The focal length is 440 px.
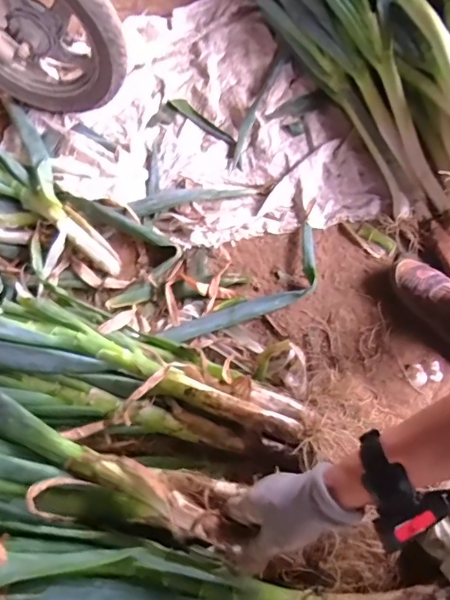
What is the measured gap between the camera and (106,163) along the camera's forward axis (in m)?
0.984

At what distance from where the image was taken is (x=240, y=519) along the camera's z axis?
1.436ft

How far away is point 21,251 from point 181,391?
0.505m

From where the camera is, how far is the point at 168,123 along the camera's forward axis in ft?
3.367

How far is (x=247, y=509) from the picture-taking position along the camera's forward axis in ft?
1.395

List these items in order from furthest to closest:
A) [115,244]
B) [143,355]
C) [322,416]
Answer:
[115,244]
[143,355]
[322,416]

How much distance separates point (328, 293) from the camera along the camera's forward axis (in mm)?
773

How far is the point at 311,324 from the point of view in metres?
0.743

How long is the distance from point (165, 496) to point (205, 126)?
79.5 cm

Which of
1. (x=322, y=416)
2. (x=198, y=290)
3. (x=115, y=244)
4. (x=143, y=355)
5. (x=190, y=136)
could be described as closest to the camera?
(x=322, y=416)

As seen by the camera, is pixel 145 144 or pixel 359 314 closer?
pixel 359 314

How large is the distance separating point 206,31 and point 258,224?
581 millimetres

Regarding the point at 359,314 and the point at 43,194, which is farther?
the point at 43,194

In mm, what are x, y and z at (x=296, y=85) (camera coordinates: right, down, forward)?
(167, -476, 1008)

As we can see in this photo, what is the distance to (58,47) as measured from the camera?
3.138ft

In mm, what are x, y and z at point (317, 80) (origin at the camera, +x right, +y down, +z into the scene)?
(209, -478, 987)

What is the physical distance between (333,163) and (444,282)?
0.339 meters

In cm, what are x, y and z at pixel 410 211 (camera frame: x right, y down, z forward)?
(33.7, -15.5, 77.2)

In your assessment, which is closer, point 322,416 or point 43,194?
point 322,416

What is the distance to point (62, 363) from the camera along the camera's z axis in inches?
26.69

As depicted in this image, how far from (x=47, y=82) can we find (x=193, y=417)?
82.7 centimetres

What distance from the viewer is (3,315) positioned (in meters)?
0.743

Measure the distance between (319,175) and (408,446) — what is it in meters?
0.645
